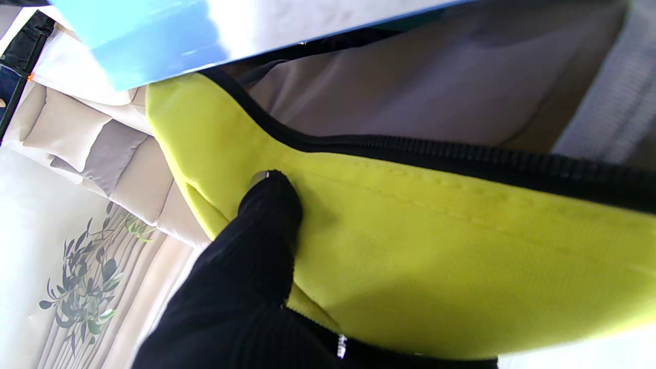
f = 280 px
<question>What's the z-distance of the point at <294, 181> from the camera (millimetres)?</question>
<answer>Approximately 117 millimetres.</answer>
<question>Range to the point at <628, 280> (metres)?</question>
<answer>0.067 metres from the camera.</answer>
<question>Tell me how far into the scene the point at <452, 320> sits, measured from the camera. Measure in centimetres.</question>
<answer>8.4 centimetres or so.</answer>
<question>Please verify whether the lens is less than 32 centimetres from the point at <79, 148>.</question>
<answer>nope</answer>
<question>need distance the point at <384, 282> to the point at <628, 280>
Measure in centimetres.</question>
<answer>My estimate is 6.1 centimetres.</answer>
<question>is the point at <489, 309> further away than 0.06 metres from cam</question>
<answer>yep</answer>
